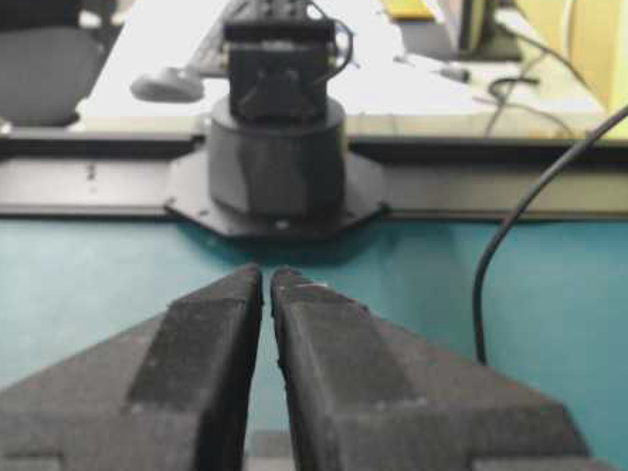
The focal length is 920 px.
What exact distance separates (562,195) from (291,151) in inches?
11.87

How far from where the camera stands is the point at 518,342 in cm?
66.7

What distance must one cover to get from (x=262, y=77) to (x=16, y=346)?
10.36 inches

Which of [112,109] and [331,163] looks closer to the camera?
[331,163]

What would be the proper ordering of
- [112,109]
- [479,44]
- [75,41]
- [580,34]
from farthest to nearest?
[75,41] → [580,34] → [479,44] → [112,109]

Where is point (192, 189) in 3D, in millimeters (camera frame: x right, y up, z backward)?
(-107, 40, -806)

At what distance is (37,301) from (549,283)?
0.400m

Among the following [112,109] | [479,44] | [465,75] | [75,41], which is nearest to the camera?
[112,109]

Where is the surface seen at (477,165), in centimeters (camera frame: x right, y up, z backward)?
(16.3, 7.0, -93.0)

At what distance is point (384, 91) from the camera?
1.134m

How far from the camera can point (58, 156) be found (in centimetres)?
90.7

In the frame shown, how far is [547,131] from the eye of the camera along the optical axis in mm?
1053

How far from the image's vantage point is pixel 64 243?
2.494 ft

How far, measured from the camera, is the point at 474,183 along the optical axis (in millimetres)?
893

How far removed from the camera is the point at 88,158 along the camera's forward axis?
90.6 centimetres

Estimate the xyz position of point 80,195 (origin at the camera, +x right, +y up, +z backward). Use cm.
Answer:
(-21.3, 3.7, -83.6)

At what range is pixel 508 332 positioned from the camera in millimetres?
678

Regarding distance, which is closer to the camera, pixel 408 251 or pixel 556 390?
pixel 556 390

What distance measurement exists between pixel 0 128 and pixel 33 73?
887 mm

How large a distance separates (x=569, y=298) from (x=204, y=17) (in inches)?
34.00

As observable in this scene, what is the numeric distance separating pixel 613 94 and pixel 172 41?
2.944ft

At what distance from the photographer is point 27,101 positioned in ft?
5.487

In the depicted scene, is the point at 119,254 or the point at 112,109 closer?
the point at 119,254
